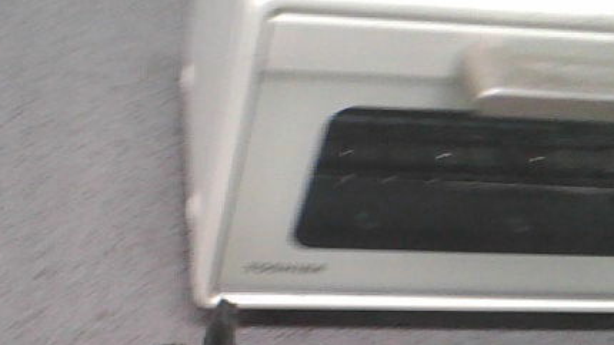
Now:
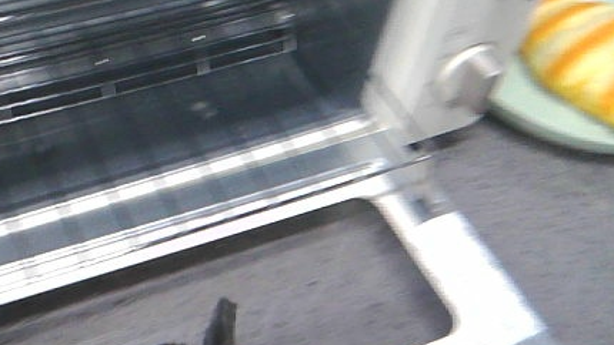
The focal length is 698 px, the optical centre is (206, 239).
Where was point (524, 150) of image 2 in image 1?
out of view
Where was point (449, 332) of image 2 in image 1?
out of view
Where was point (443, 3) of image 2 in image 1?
out of view
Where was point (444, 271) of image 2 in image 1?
out of view
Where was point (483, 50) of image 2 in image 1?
out of view
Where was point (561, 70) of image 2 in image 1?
out of view
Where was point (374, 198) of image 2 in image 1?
out of view
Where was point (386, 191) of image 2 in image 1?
out of view
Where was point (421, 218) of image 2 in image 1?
out of view
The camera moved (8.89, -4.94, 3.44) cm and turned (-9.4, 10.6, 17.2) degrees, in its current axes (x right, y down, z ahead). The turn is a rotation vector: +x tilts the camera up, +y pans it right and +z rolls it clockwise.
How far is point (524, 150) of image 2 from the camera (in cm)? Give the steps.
In image 1: out of view, so can't triangulate
Depth by eye ≈ 45.3 cm
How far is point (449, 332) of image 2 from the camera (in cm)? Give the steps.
In image 1: out of view, so can't triangulate
Depth by eye ≈ 34.6 cm
